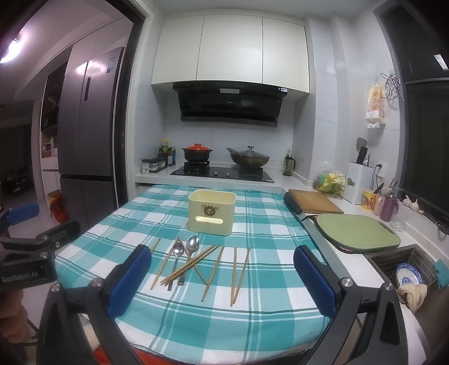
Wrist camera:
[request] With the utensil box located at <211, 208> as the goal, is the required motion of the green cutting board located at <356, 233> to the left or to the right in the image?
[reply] left
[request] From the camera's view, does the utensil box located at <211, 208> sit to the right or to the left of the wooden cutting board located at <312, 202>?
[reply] left
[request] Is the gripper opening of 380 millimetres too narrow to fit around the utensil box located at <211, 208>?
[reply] No
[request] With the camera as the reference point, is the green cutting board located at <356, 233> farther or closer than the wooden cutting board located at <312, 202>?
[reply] closer
